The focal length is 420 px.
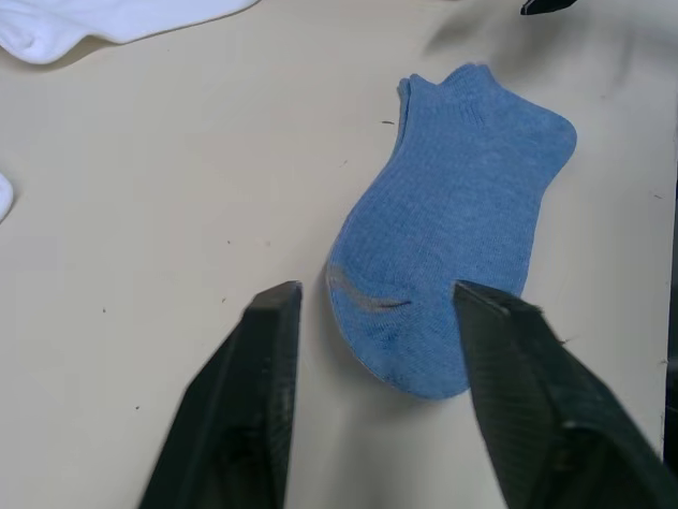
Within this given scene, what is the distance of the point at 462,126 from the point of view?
24.5 centimetres

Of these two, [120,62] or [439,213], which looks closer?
[439,213]

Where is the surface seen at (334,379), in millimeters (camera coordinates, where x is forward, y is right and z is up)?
(155, -2, -46)

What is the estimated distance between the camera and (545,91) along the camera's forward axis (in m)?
0.288

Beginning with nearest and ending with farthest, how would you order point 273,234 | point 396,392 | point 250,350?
1. point 250,350
2. point 396,392
3. point 273,234

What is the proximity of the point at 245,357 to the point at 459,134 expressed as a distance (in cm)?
21.0

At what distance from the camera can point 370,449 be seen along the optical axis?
14.2 centimetres

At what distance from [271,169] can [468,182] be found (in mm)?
102

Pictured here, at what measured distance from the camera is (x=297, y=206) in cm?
20.6

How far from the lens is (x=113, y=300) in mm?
171

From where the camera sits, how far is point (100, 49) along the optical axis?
27.8cm

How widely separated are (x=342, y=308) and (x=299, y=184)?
81 millimetres

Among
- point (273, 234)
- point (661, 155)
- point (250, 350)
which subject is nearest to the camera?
point (250, 350)

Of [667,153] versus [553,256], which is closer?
[553,256]

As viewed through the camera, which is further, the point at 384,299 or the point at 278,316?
the point at 384,299

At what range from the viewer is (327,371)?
0.513 feet

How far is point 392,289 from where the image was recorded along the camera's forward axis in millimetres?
172

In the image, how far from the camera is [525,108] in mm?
259

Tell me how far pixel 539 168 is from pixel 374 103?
0.104 meters

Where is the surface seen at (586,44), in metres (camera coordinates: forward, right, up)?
(0.337, 0.199, 0.169)

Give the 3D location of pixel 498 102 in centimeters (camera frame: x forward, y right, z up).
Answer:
(26.3, 10.0, 9.5)

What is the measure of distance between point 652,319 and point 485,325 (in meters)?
0.157

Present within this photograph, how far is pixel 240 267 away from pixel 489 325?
0.127 m
